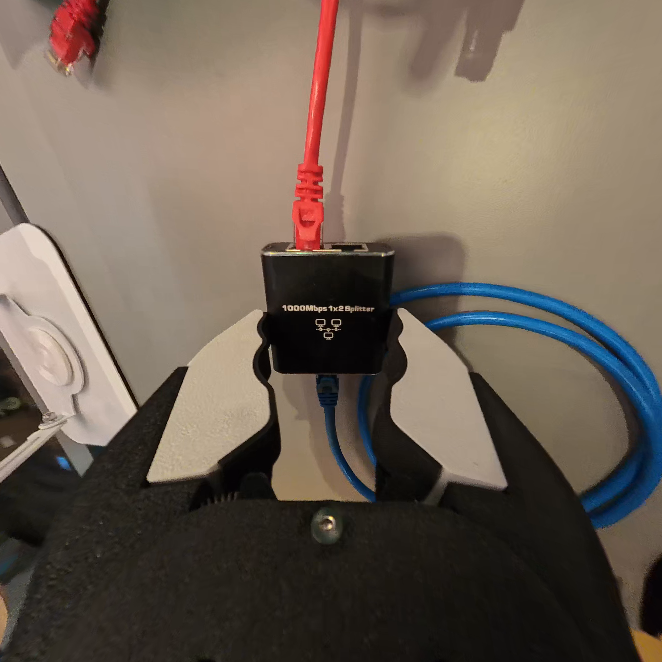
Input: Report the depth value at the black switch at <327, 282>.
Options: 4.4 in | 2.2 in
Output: 4.4 in
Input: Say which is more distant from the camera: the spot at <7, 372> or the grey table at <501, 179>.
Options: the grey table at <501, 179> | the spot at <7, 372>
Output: the spot at <7, 372>
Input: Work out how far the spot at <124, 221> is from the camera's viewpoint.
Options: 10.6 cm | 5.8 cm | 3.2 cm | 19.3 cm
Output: 19.3 cm
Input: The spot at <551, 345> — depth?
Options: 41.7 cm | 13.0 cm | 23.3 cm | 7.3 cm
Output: 13.0 cm
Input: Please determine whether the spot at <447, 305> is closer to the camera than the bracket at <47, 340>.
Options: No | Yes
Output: Yes
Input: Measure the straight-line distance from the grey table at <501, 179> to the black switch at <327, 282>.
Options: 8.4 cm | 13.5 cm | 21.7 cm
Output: 8.4 cm
